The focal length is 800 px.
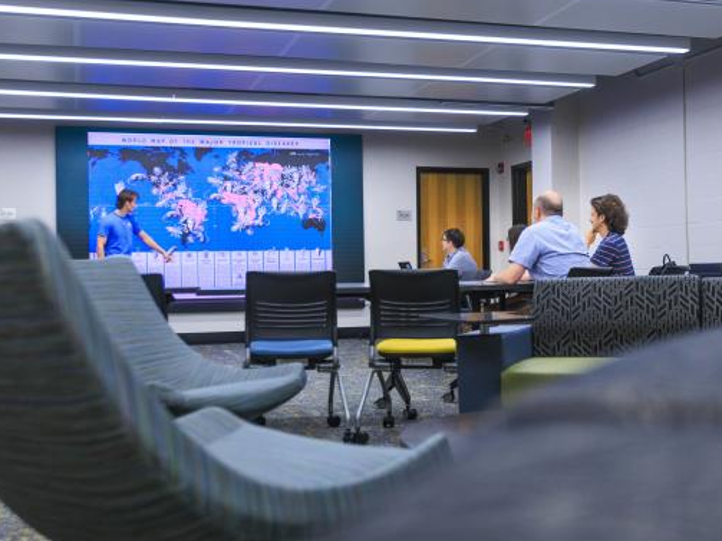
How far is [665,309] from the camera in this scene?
3.49 m

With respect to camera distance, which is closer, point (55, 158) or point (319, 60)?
point (319, 60)

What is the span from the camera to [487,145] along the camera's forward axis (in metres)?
9.85

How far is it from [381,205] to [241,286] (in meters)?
1.87

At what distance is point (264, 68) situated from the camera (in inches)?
244

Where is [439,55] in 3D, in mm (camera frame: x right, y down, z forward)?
(598, -1634, 6102)

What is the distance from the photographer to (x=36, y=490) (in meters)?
0.84

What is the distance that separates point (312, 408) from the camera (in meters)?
4.54

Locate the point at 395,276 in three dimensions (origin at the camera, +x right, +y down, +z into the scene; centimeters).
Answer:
(17, 3, 396)

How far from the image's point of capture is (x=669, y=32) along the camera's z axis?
569cm

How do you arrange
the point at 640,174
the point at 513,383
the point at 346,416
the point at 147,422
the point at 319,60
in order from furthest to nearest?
1. the point at 640,174
2. the point at 319,60
3. the point at 346,416
4. the point at 513,383
5. the point at 147,422

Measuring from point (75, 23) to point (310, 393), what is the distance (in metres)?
2.85

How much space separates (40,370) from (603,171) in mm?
7851

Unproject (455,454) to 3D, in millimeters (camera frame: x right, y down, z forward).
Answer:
(27, 52, 231)

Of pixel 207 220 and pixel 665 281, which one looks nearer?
pixel 665 281

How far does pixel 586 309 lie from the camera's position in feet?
11.8

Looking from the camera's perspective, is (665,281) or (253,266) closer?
(665,281)

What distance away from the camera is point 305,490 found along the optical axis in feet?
2.88

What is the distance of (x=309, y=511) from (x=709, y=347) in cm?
70

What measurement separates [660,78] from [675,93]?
26 centimetres

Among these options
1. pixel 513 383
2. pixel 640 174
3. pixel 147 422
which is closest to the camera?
pixel 147 422

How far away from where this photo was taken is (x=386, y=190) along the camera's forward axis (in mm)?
9298

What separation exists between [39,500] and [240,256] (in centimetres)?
792
